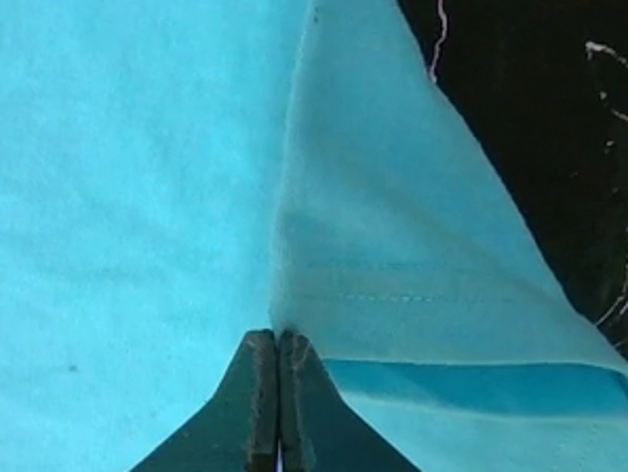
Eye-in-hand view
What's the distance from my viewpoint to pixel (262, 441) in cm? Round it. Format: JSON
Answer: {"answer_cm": 10}
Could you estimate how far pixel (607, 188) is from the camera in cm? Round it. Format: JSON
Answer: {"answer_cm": 19}
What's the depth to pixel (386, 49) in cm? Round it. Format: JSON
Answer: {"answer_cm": 18}
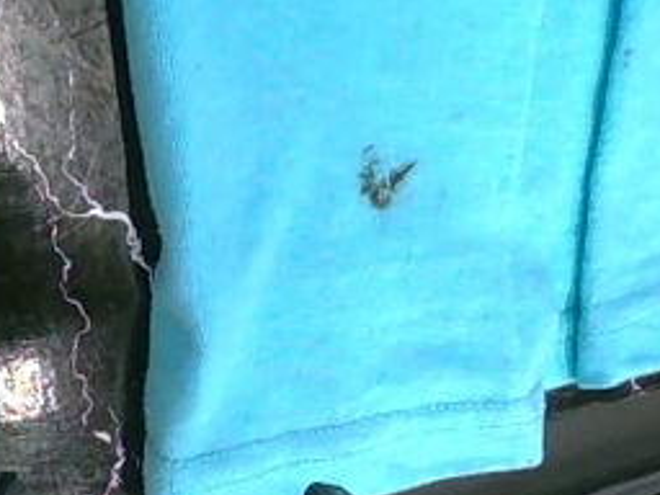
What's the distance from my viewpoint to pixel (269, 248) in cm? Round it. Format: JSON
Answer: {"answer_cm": 18}
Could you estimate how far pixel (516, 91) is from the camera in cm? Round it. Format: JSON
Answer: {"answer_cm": 20}
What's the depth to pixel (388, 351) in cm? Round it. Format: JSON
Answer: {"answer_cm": 20}
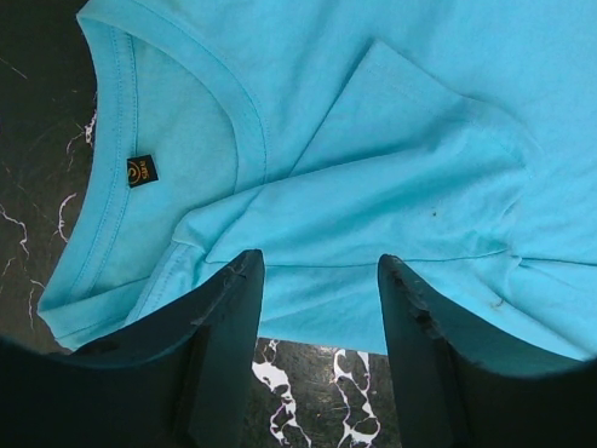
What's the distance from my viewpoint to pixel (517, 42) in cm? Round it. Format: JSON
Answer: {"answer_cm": 29}
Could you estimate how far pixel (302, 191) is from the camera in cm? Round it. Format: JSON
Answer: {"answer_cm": 27}
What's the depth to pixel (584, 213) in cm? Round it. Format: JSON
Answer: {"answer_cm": 31}
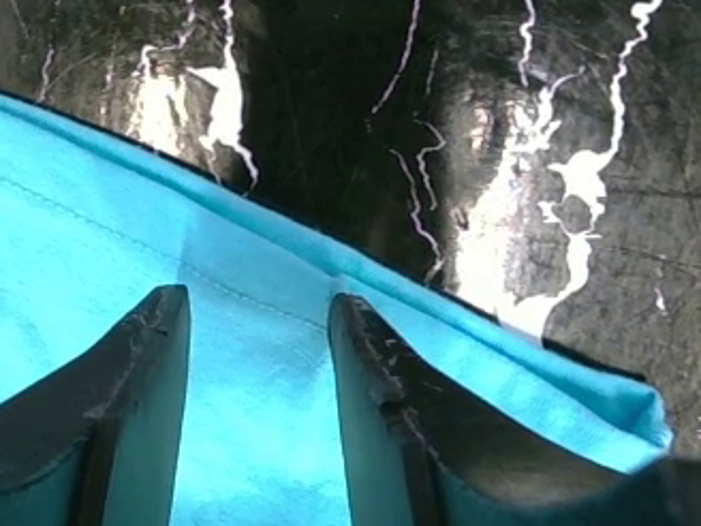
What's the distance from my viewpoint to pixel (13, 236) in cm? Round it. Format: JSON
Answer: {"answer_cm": 15}
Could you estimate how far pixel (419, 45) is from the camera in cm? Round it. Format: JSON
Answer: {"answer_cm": 14}
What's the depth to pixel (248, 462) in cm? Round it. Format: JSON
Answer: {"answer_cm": 17}
